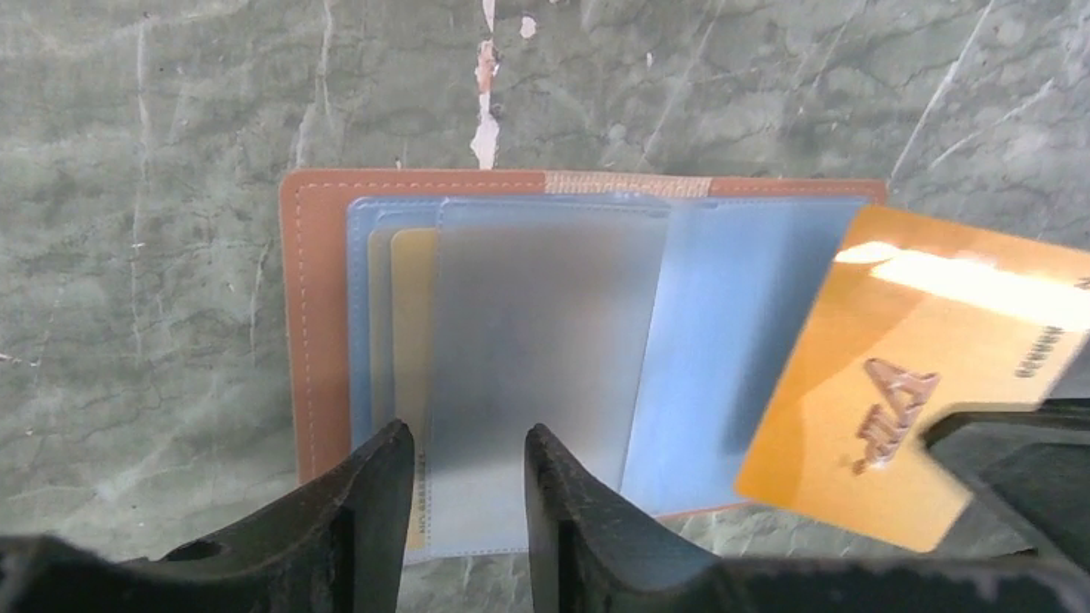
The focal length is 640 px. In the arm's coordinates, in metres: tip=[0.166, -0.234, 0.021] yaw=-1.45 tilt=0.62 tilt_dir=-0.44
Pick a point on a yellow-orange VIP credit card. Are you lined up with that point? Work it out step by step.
Yellow-orange VIP credit card: at (957, 311)
Going straight down, the gripper lands at: (449, 411)
Offset right in the image ≈ 0.106 m
Offset up in the image ≈ 0.029 m
Image right, in the arm's axes = (cos(yaw), sin(yaw)) = (cos(-1.45), sin(-1.45)) = (0.121, -0.993)
Image up, in the arm's axes = (-sin(yaw), cos(yaw)) = (0.993, 0.121)
Move = offset right × image right + offset up × image up = 0.106 × (0.121, -0.993) + 0.029 × (0.993, 0.121) = (0.042, -0.102) m
Goal = tip + move = (0.166, -0.234) + (0.042, -0.102) = (0.208, -0.336) m
Distance to move = √(0.042² + (-0.102)²) = 0.110 m
Lined up (within 0.02 m)? 0.110 ≥ 0.02, so no
